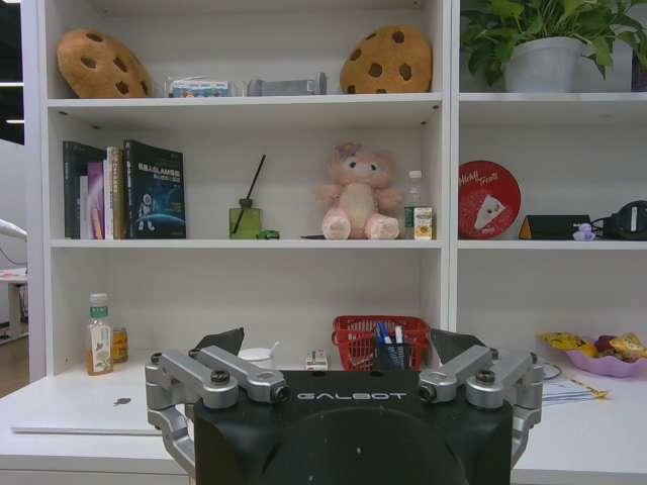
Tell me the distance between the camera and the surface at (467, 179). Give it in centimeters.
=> Around 108.2 centimeters.
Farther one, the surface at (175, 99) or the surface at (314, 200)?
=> My answer is the surface at (314, 200).
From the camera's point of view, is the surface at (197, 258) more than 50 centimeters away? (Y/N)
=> Y
